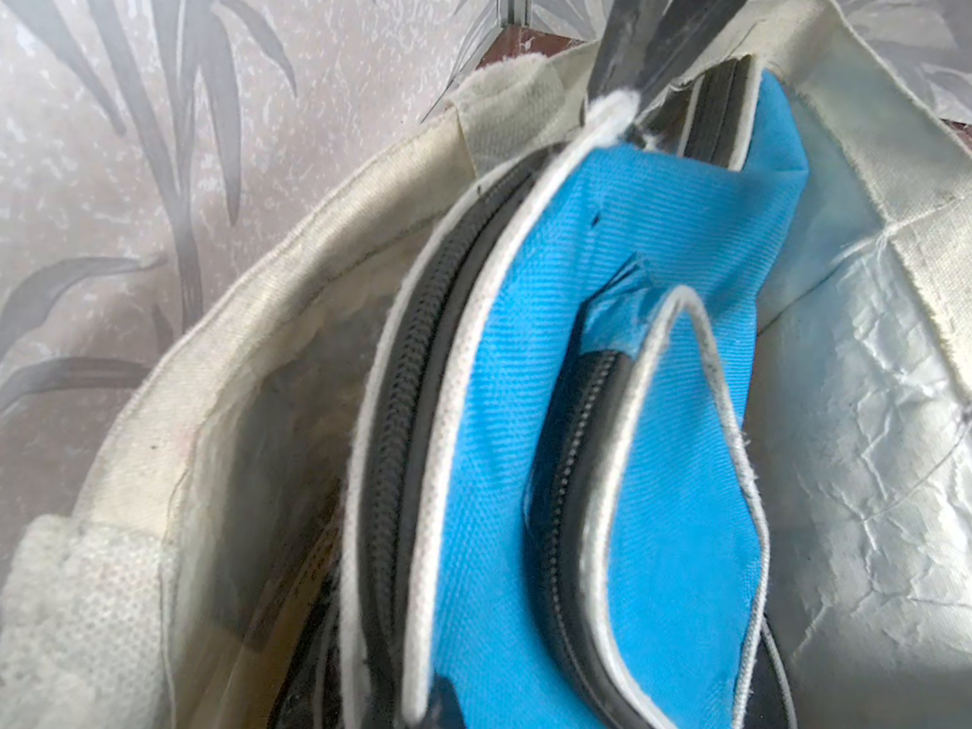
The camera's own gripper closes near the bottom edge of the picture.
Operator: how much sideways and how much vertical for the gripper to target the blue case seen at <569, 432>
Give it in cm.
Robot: Right by 2.9 centimeters, up by 3.4 centimeters.
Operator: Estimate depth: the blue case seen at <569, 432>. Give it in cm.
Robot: 10.6 centimeters.
